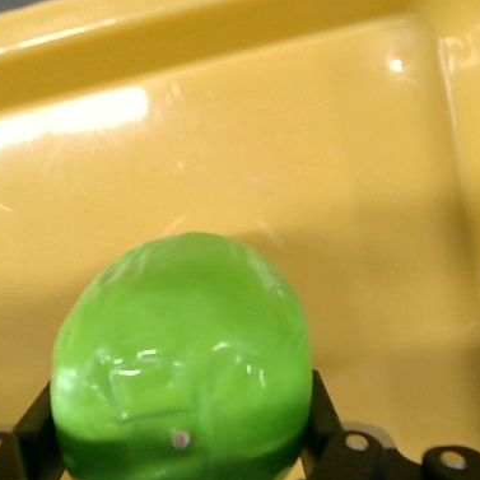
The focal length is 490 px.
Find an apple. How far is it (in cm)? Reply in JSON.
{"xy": [181, 394], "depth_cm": 11.7}
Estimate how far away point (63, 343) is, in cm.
12.9
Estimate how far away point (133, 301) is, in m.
0.125
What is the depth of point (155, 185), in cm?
18.4
